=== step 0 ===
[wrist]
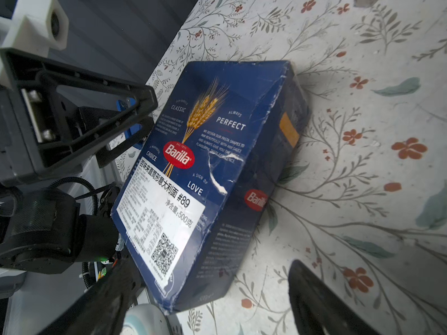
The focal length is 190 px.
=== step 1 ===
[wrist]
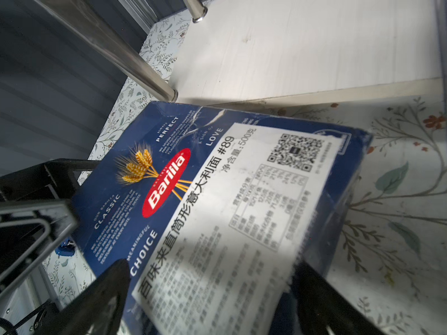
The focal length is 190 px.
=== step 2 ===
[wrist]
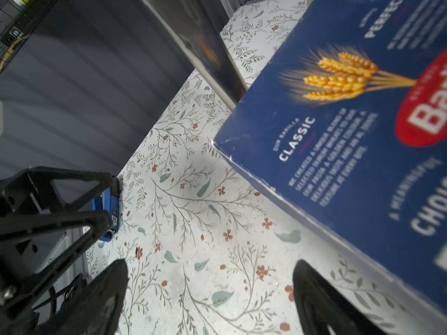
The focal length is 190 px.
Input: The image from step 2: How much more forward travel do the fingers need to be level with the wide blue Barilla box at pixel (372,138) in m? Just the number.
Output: 0.014
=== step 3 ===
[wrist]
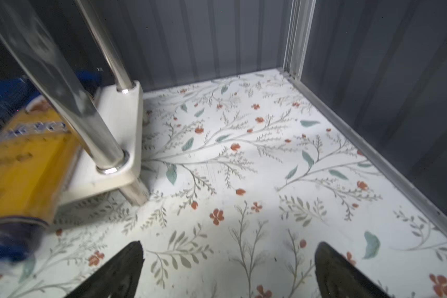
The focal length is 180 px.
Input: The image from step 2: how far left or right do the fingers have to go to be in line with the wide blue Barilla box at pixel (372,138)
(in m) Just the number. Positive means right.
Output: +0.071
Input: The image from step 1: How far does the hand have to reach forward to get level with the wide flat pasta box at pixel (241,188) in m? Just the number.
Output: 0.024
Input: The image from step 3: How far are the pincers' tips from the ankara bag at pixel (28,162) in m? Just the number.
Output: 0.182
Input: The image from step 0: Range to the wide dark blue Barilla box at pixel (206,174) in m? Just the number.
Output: 0.149
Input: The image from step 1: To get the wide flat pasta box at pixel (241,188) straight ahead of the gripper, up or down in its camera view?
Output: up
